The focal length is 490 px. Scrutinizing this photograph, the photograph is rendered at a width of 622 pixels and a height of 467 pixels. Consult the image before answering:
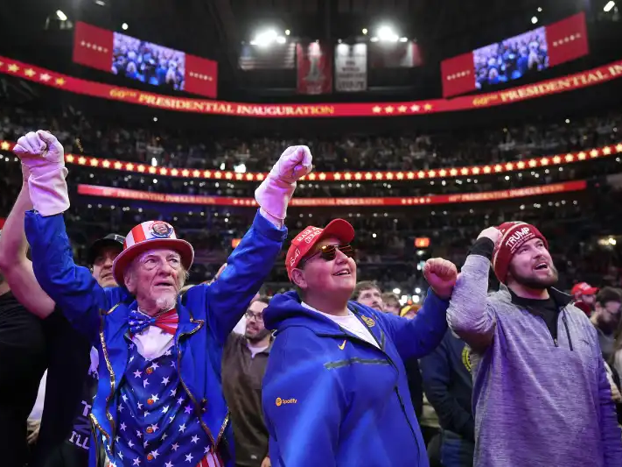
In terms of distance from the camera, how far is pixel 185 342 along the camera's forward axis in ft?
6.90

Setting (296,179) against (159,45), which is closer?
(296,179)

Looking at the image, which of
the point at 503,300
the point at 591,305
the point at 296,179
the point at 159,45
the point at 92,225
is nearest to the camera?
the point at 296,179

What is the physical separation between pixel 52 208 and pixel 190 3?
91.4 feet

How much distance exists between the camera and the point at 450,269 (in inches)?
88.6

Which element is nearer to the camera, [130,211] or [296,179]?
[296,179]

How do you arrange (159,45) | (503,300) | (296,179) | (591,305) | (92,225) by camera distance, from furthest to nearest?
(159,45), (92,225), (591,305), (503,300), (296,179)

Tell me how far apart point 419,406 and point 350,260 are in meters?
2.65

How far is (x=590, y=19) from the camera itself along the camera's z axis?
2518 cm

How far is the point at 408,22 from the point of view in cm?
3050

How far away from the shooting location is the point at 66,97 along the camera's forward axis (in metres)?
25.6

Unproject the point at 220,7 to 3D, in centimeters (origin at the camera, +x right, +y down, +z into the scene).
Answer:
(-485, -1217, 2630)

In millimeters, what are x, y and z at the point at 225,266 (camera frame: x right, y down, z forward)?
(-423, 164, 2414)

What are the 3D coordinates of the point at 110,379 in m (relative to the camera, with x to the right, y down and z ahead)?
(-0.82, 0.60, 2.00)

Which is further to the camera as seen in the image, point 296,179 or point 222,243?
point 222,243

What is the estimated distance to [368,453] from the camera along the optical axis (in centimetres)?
181

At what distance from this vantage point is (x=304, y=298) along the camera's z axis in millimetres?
2341

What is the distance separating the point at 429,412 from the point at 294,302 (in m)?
3.85

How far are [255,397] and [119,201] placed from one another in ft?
80.2

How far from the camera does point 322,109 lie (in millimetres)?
28789

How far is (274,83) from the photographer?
32132 millimetres

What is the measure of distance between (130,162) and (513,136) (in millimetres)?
21314

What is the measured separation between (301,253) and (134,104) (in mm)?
28168
